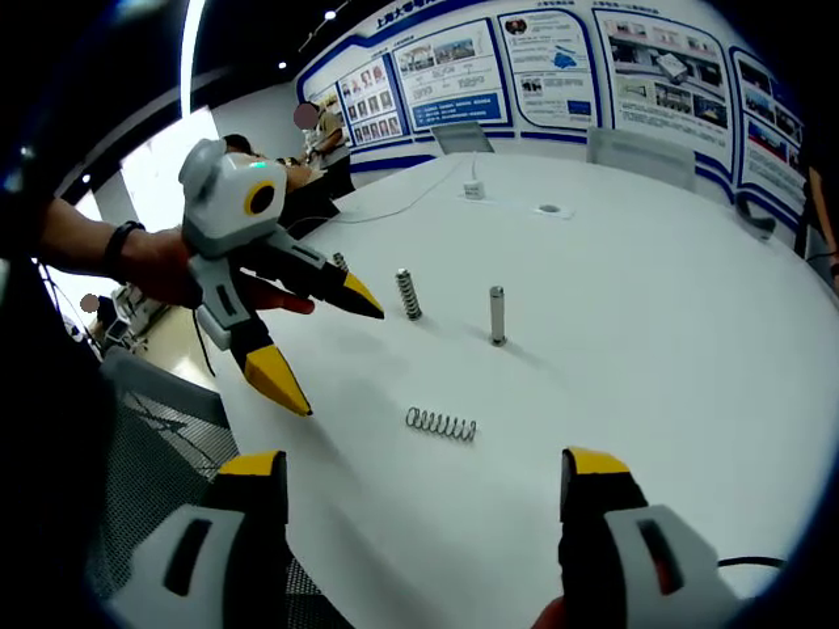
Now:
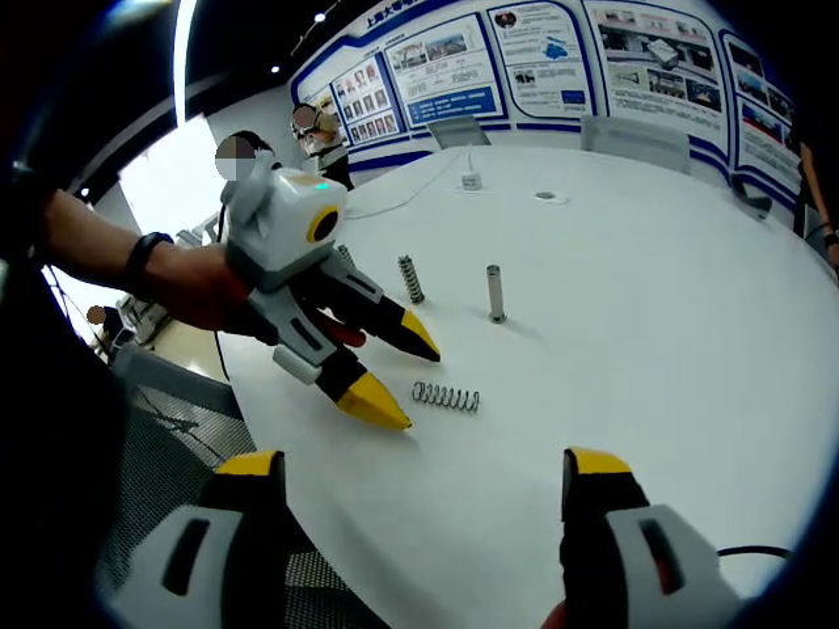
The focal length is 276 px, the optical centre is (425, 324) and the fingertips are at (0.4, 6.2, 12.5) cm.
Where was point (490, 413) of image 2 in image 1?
[487, 440]
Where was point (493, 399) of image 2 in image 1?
[490, 426]
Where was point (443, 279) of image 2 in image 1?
[443, 296]
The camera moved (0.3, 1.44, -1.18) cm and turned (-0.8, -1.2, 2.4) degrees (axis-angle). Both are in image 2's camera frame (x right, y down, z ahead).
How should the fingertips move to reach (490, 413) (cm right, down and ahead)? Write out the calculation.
Match in image 1: (487, 440)
Lens distortion: too large to triangulate
Estimated depth ~ 19.5 cm
Right of the camera ~ 4.9 cm
Down from the camera ~ 6.6 cm
From the fingertips = (right, down, depth) - fingertips = (4.9, 6.6, 19.5) - (0.4, 6.2, 12.5) = (4.5, 0.4, 7.0) cm
Would the fingertips close on that exact spot? no
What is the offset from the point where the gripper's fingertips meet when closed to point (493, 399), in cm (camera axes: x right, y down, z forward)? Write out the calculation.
Match in image 1: (490, 426)
Lens distortion: too large to triangulate
Estimated depth ~ 20.3 cm
Right of the camera ~ 5.3 cm
Down from the camera ~ 5.7 cm
From the fingertips = (right, down, depth) - fingertips = (5.3, 5.7, 20.3) - (0.4, 6.2, 12.5) = (4.9, -0.5, 7.8) cm
Would the fingertips close on that exact spot? no
